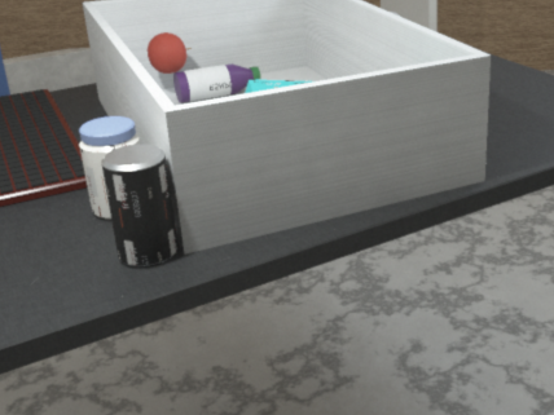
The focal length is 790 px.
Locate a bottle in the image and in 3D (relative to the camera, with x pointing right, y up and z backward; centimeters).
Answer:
(212, 82), at (-10.7, 21.2, -133.5)

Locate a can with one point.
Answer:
(140,204)

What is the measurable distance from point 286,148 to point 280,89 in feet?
0.221

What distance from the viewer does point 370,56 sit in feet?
4.011

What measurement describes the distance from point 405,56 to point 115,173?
0.487 m

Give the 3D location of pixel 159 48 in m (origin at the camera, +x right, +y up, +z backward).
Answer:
(-0.190, 0.260, -1.294)

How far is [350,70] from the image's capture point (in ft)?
4.301

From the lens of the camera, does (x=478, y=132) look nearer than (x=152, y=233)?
No

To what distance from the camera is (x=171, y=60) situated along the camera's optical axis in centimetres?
130.0

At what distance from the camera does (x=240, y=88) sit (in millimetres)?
1360

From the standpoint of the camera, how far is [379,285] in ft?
7.059

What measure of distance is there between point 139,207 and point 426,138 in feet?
1.160

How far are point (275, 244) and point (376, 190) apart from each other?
0.485 feet

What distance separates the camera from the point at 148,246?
2.831 feet

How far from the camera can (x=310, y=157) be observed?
2.960 ft

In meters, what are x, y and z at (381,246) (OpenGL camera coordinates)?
(0.312, -0.116, -2.338)

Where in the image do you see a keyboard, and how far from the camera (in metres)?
[27,148], 1.173 metres

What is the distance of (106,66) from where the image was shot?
3.944 feet
